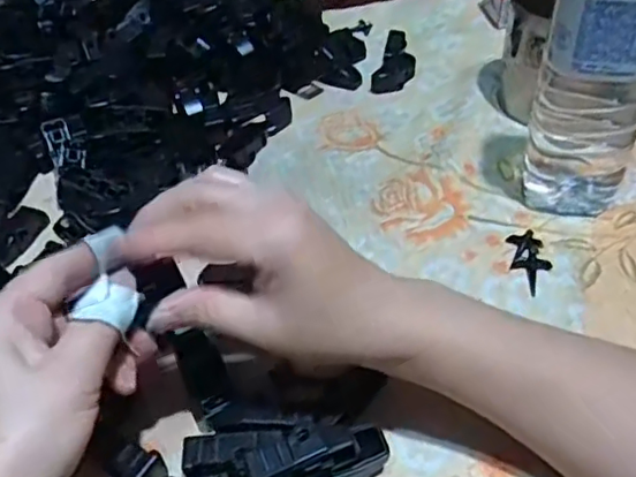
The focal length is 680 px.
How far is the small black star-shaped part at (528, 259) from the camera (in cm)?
40.8
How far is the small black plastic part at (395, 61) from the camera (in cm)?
56.6
